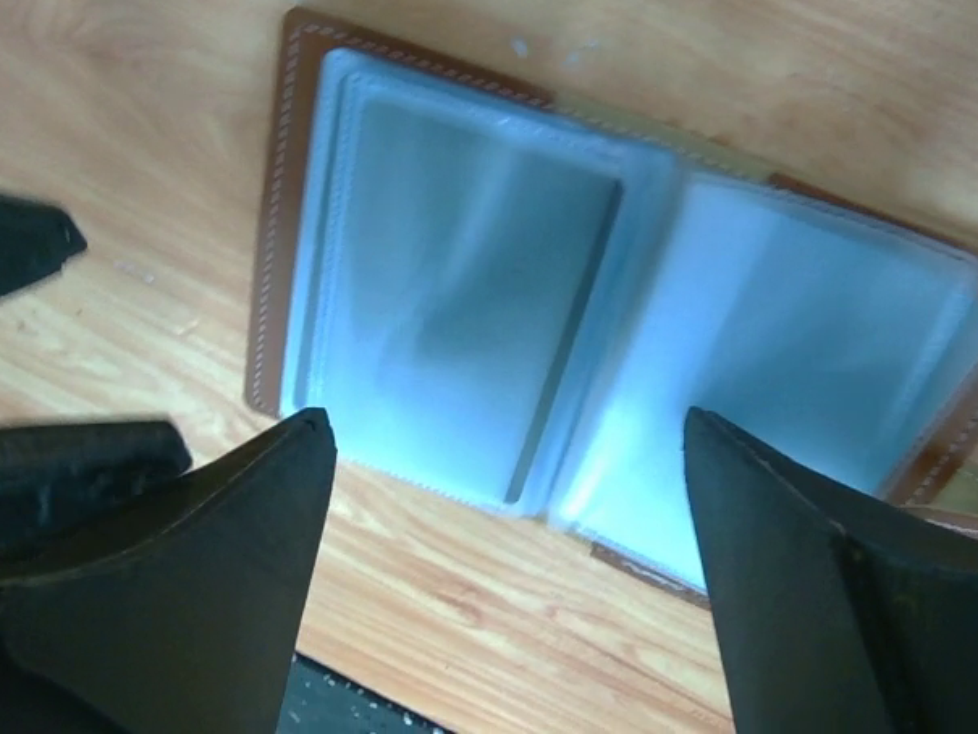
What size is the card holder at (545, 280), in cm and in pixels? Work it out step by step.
Physical span: about 16.1 cm
Edges: (264, 203), (956, 465)
Span in the image = sqrt((956 - 264)^2 + (465 - 203)^2) = 740 px
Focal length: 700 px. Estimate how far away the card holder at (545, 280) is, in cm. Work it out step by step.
Depth = focal length * physical span / span in the image = 700 * 16.1 / 740 = 15.2 cm
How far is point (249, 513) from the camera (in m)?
0.10
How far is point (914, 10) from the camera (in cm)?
11.5
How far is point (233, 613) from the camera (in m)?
0.10
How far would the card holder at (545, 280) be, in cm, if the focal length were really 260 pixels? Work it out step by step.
Depth = focal length * physical span / span in the image = 260 * 16.1 / 740 = 5.7 cm
